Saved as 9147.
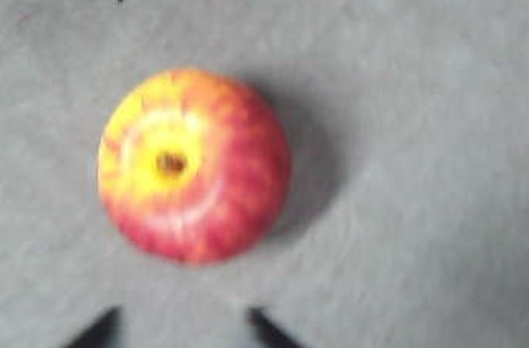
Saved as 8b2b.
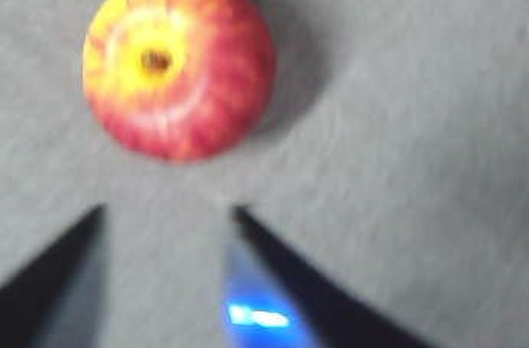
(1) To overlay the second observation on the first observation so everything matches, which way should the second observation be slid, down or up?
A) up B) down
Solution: B) down
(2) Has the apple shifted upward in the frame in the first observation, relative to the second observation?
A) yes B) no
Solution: B) no
